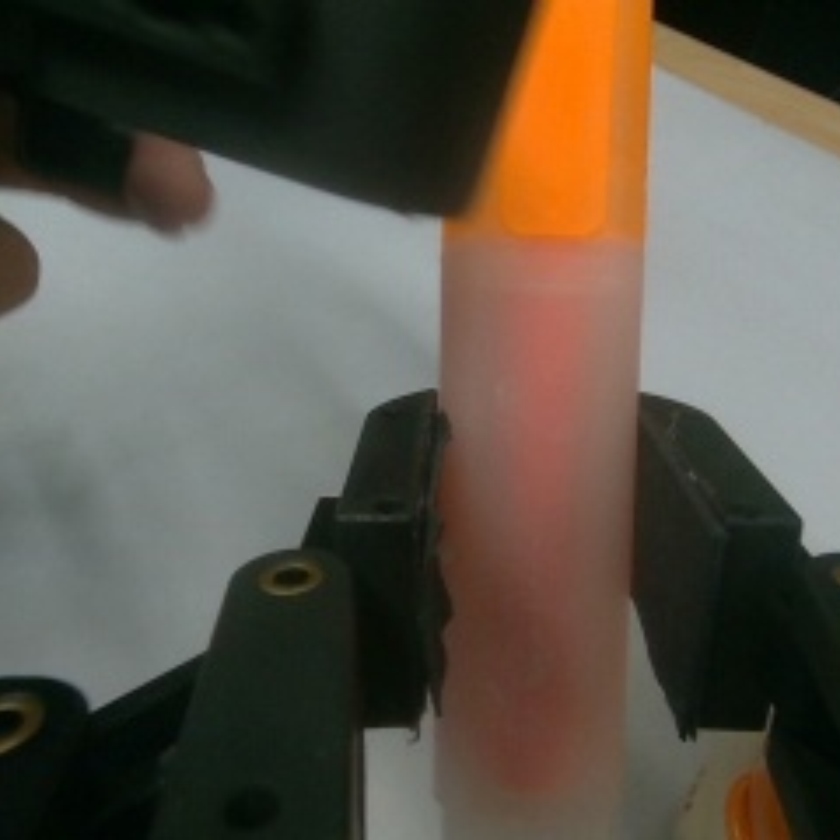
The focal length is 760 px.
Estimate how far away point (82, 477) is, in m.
0.259
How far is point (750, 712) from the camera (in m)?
0.076
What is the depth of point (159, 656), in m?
0.218
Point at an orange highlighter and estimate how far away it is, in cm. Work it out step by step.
Pixel: (544, 250)
Endpoints: (450, 415), (635, 423)
Apparent span = √((635 − 450)² + (423 − 415)²) = 185 px
Actual span ≈ 2.0 cm
Depth = focal length × actual span ÷ apparent span = 760 × 2.0 ÷ 185 = 8.2 cm
